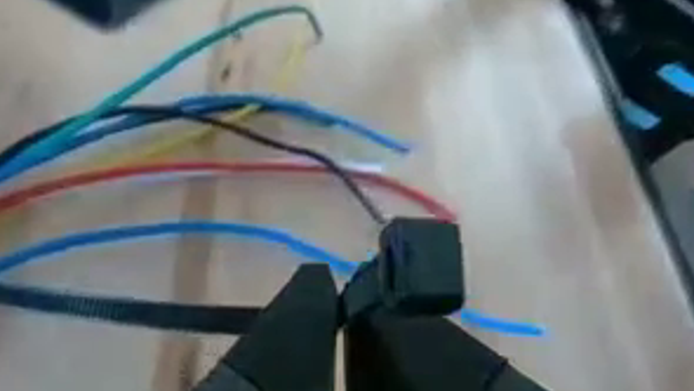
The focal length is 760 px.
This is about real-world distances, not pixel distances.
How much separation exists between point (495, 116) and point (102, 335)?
0.227m

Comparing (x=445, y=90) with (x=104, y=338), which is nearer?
(x=104, y=338)

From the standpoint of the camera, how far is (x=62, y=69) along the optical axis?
203 mm

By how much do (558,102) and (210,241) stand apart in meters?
0.253

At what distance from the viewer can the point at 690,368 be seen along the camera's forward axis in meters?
0.319

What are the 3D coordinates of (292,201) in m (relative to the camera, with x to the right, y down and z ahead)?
(-0.017, 0.002, 0.233)

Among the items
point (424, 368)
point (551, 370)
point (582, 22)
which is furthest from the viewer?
point (582, 22)

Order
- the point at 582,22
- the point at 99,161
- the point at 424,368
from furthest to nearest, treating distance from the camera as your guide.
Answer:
the point at 582,22 > the point at 99,161 > the point at 424,368

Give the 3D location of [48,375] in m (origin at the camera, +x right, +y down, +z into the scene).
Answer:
(-0.063, 0.038, 0.156)

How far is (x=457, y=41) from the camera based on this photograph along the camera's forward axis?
0.371 m

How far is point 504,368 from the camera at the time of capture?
2.97 inches

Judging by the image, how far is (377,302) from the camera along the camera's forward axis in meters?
0.091

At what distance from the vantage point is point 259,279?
20.7cm

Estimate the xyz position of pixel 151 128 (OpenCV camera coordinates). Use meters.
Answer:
(-0.056, -0.019, 0.212)

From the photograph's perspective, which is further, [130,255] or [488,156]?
[488,156]

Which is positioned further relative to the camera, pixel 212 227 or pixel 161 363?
pixel 212 227

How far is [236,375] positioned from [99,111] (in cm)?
14.9

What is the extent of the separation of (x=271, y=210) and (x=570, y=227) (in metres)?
0.155

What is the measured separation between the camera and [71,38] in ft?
0.697

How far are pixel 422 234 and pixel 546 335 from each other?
19.0 centimetres

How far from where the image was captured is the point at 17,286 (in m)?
0.162

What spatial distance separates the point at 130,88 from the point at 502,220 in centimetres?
15.3

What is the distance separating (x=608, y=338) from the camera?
0.296m
